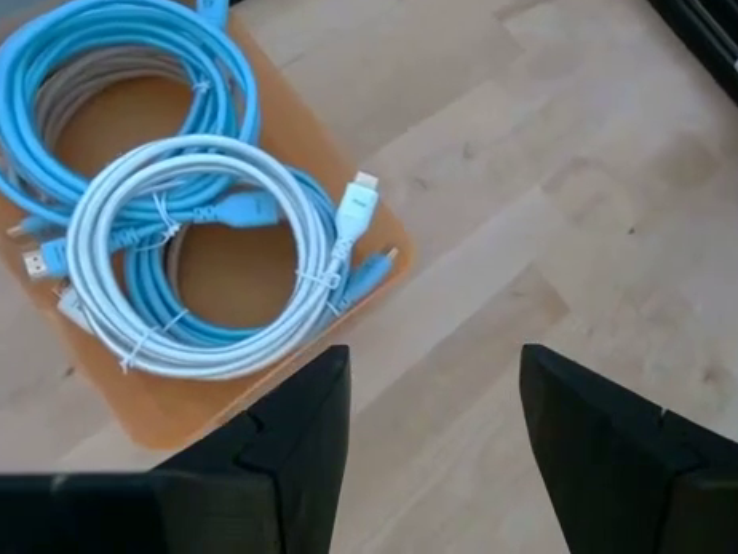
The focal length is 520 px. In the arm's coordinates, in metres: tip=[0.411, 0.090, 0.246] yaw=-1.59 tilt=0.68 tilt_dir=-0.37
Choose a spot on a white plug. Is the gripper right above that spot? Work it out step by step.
White plug: pixel (357, 195)
Going straight down, the gripper lands at: (301, 403)
Gap right in the image ≈ 0.019 m
Gap up in the image ≈ 0.115 m
Image right, in the arm's axes = (cos(yaw), sin(yaw)) = (cos(-1.59), sin(-1.59)) = (-0.019, -1.000)
Image up, in the arm's axes = (-sin(yaw), cos(yaw)) = (1.000, -0.019)
Move = gap right · image right + gap up · image up = 0.019 · (-0.019, -1.000) + 0.115 · (1.000, -0.019) = (0.115, -0.021) m
Target = tip + move = (0.411, 0.090) + (0.115, -0.021) = (0.526, 0.069) m
Length of the move = √(0.115² + (-0.021)²) = 0.117 m
Lined up (within 0.02 m)? 0.117 ≥ 0.02, so no
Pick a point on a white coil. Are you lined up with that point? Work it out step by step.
White coil: pixel (216, 358)
Going straight down, the gripper lands at: (301, 403)
Gap right in the image ≈ -0.052 m
Gap up in the image ≈ 0.021 m
Image right, in the arm's axes = (cos(yaw), sin(yaw)) = (cos(-1.59), sin(-1.59)) = (-0.019, -1.000)
Image up, in the arm's axes = (-sin(yaw), cos(yaw)) = (1.000, -0.019)
Move = gap right · image right + gap up · image up = -0.052 · (-0.019, -1.000) + 0.021 · (1.000, -0.019) = (0.022, 0.052) m
Target = tip + move = (0.411, 0.090) + (0.022, 0.052) = (0.433, 0.142) m
Length of the move = √(0.022² + 0.052²) = 0.056 m
Lined up (within 0.02 m)? 0.056 ≥ 0.02, so no
